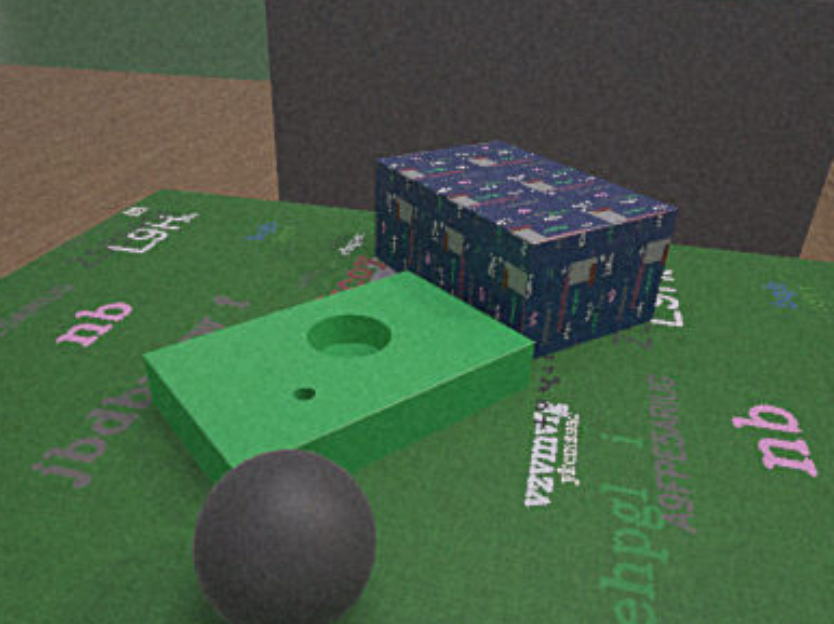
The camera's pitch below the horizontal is 29°.
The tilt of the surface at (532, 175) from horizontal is 0°.
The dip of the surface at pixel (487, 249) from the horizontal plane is 90°.
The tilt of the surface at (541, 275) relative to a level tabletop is 90°.
